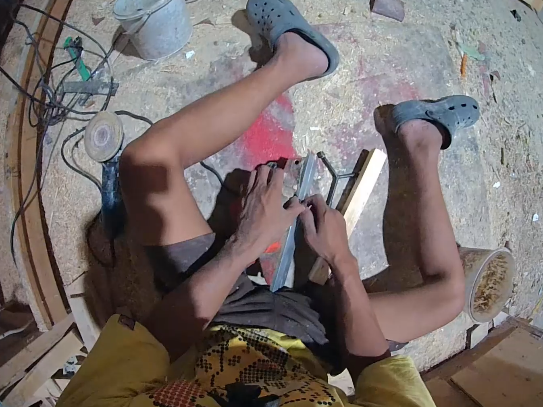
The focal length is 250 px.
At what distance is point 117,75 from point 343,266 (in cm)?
74.8

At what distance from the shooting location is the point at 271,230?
15.43 inches

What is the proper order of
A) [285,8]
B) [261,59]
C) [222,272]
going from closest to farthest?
[222,272]
[285,8]
[261,59]

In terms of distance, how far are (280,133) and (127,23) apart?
0.468 meters

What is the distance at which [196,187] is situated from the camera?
570 millimetres

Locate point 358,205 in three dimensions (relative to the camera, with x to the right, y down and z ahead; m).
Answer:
(0.199, 0.006, 0.547)

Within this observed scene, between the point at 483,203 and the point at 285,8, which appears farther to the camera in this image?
the point at 483,203

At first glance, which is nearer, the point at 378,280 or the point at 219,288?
the point at 219,288

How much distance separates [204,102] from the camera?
1.343ft

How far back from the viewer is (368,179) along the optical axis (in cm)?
54.7

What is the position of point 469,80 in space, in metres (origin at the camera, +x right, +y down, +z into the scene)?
(0.686, -0.435, 0.579)

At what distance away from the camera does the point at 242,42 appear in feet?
1.794

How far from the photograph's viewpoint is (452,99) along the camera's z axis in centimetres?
46.5

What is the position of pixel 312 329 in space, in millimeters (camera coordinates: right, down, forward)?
(75, 251, 440)

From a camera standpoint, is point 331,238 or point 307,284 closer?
point 331,238

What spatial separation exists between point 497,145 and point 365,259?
67.8cm

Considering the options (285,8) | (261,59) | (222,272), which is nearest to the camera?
(222,272)

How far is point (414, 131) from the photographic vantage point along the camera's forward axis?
49.3 cm

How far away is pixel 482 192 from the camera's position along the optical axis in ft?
1.920

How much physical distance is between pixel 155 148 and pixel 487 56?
45.51 inches

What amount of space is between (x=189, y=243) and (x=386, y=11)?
0.829 m

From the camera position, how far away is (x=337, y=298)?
43.9cm

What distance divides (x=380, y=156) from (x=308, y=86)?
246 mm
